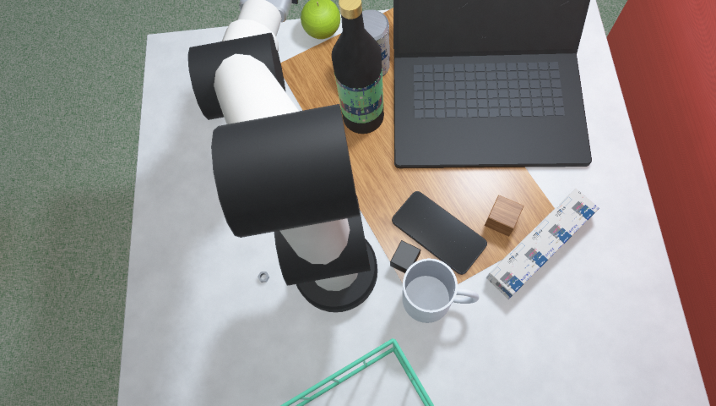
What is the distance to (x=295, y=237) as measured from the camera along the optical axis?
566 millimetres

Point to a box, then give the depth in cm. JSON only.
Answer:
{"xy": [541, 243], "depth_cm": 85.5}

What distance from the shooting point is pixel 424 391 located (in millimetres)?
711

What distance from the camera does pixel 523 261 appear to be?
84.7 centimetres

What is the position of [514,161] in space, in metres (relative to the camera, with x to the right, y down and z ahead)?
(0.269, -0.070, 0.932)

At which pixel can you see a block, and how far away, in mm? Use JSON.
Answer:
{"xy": [404, 256], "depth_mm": 869}

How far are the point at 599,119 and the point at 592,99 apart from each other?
0.042 m

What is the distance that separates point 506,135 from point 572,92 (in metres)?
0.150

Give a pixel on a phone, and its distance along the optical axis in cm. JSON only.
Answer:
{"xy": [439, 233], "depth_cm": 90.1}

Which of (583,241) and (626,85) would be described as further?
(626,85)

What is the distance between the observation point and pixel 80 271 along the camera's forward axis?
1726 mm

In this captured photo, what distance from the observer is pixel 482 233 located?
35.59 inches

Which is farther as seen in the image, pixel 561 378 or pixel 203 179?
pixel 203 179

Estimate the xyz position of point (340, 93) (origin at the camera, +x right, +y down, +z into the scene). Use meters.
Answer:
(-0.028, -0.178, 0.885)

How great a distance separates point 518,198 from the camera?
92.1cm

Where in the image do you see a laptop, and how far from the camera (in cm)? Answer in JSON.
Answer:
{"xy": [489, 84], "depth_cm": 98.8}

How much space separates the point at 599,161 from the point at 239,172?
2.334 ft

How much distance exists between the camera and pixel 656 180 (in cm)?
107.1

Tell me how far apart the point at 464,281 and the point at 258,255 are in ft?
1.132

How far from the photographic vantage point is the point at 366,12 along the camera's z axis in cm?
92.8
